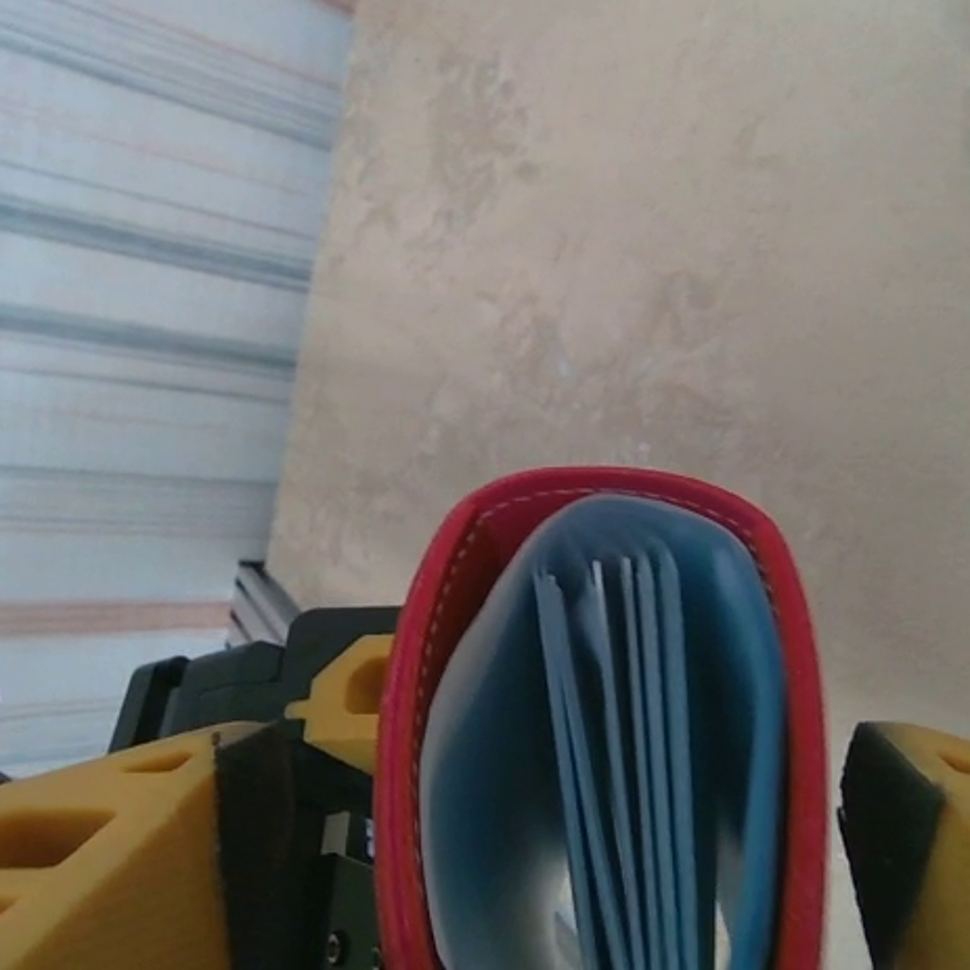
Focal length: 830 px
Prompt: Where is the wallet left-right relative to the gripper fingers, and how far?
Response: 4 millimeters to the right

Prompt: How far ahead of the fingertips, along the approach axis, is the red cover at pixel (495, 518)?
Response: 28 millimeters

Prompt: wrist cam says up or down from the gripper axis for the red cover?
Response: up

Prompt: How far laterally do the gripper fingers have to travel to be aligned with the red cover?
Response: 10 millimeters to the left

